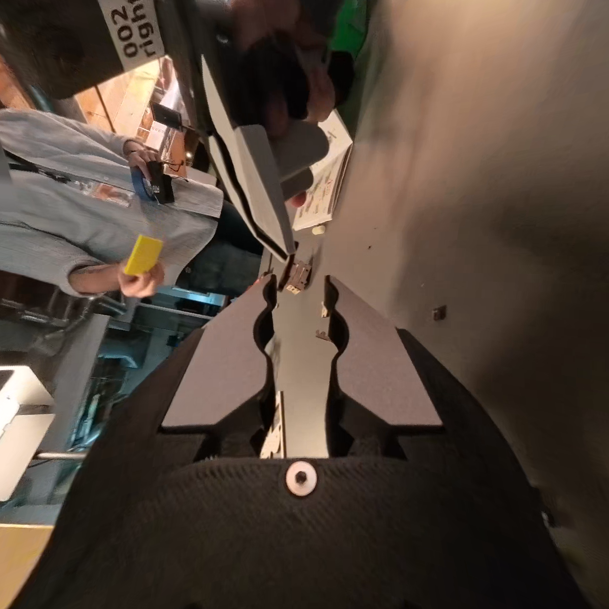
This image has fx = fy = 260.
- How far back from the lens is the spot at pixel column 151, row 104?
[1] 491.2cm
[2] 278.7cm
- 2
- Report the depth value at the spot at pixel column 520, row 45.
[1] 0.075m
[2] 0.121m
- 2
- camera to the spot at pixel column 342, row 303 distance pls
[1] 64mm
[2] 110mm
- 2
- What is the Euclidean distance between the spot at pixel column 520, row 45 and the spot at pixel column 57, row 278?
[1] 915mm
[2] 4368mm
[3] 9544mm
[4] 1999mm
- 1
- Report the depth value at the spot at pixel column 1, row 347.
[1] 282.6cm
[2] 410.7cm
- 1
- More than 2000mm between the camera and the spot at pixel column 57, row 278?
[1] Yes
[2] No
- 2
